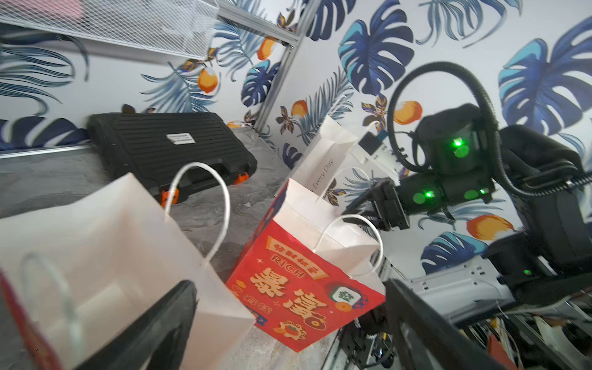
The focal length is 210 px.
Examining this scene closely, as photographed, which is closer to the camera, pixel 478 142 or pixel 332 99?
pixel 478 142

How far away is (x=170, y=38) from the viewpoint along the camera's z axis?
0.402 m

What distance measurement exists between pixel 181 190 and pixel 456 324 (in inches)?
35.37

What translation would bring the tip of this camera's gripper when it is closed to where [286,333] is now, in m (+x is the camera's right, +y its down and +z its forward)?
(-0.010, 0.245, 0.316)

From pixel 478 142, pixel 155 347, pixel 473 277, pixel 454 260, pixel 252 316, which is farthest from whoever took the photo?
pixel 454 260

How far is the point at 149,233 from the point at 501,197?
31.96 inches

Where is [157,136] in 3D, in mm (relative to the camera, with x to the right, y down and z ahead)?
(-357, -95, 551)

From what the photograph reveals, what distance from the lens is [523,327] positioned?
92.6 cm

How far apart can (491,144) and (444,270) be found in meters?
0.344

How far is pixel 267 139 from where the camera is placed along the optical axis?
3.399ft

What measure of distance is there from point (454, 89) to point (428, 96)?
6.1 cm

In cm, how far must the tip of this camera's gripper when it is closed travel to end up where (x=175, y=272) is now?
19.9

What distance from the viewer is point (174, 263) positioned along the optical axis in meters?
0.232

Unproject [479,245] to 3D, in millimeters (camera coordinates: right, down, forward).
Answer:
(565, 200, 623)

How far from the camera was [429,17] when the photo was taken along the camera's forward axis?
576 mm

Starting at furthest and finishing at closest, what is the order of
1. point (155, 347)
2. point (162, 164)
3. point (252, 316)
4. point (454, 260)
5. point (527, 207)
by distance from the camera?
point (454, 260) > point (162, 164) > point (527, 207) > point (252, 316) > point (155, 347)

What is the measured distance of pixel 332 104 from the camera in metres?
0.796

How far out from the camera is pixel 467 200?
0.274 m

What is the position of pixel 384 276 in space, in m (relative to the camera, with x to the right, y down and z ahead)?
(0.330, 0.335, 0.733)

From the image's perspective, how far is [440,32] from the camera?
22.42 inches

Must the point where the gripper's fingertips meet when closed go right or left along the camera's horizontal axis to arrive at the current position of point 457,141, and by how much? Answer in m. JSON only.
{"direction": "right", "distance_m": 0.195}

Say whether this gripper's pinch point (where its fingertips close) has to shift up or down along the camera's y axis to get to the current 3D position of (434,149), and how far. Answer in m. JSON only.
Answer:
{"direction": "up", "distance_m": 0.080}

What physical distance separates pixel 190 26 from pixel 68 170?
0.402 m

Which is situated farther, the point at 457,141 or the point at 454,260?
the point at 454,260

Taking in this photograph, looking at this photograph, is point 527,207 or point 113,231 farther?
point 527,207

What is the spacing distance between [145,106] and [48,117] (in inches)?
7.57

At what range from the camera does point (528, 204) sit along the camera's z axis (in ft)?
0.906
